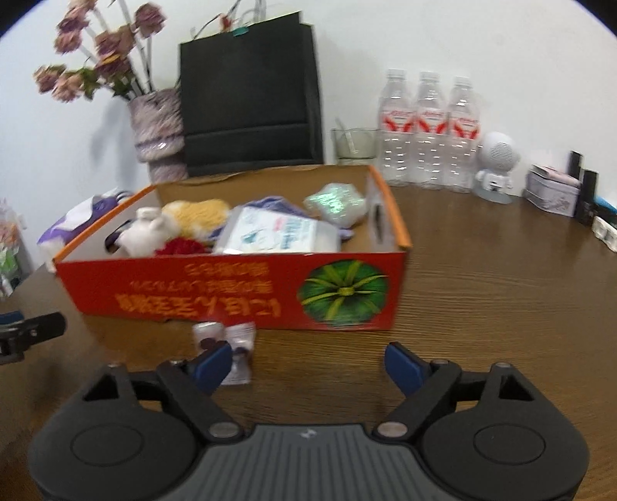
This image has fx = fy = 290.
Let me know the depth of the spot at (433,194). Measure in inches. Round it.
18 in
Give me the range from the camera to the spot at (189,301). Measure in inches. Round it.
8 in
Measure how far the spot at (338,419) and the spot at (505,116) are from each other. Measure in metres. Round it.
0.60 m
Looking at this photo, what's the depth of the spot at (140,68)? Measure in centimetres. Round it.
42 cm
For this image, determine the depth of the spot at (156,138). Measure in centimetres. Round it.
46 cm
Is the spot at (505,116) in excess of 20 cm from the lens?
Yes
